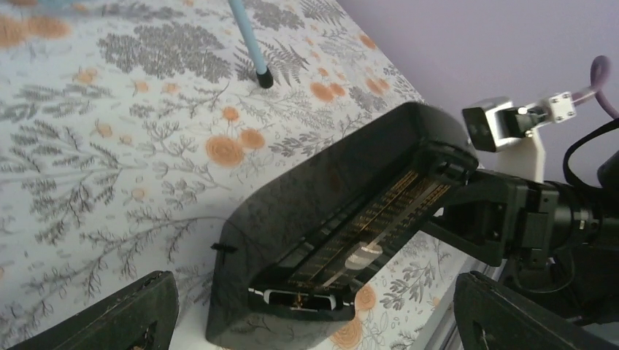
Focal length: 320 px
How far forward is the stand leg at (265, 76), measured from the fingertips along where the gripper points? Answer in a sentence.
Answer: That'd be 34.2 centimeters.
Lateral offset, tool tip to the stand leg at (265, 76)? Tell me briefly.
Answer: Estimate: 6.4 centimeters to the left.
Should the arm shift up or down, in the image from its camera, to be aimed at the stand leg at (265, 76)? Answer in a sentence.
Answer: The answer is up.
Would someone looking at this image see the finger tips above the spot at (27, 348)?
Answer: Yes.
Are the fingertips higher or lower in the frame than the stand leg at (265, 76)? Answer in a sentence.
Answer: The fingertips are lower in the frame.
